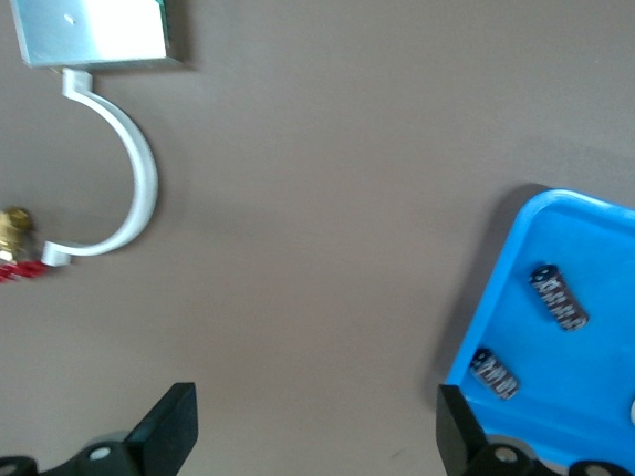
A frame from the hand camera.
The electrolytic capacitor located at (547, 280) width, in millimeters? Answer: I'd estimate 26 mm.
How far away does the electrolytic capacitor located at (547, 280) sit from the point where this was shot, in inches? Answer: Around 15.4 in.
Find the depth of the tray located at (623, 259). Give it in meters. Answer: It's 0.411 m away.
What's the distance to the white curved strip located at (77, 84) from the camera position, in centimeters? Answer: 39.5 cm, roughly.
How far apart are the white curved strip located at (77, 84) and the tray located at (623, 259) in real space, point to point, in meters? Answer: roughly 0.543 m
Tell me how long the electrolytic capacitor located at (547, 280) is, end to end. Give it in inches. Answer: It comes to about 2.6 in.
